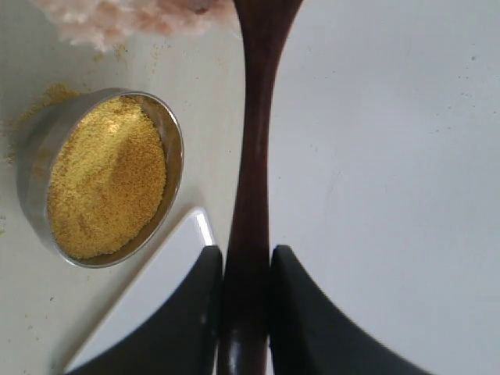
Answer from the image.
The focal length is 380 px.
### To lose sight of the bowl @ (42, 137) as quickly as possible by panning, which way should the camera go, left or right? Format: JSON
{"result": "right"}

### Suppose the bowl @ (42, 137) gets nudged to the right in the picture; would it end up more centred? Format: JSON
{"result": "yes"}

